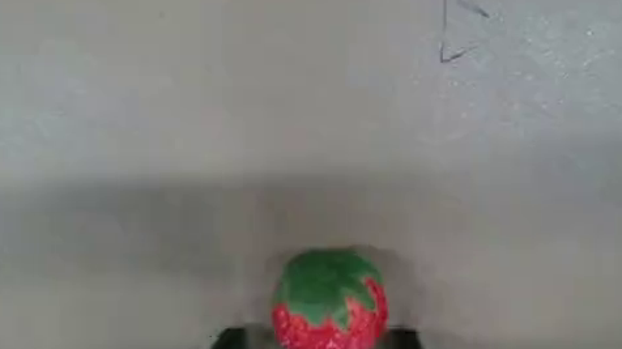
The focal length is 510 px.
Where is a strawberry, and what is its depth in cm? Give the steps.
Pixel: (329, 314)
Opposite edges: (286, 263), (371, 348)
Apparent span = √((371 - 286)² + (348 - 263)²) = 120 px
True span ≈ 3.4 cm
Depth = focal length · true span / apparent span = 510 · 3.4 / 120 = 14.4 cm
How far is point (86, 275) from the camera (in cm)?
15.8
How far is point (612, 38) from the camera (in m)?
0.149
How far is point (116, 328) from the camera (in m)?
0.159
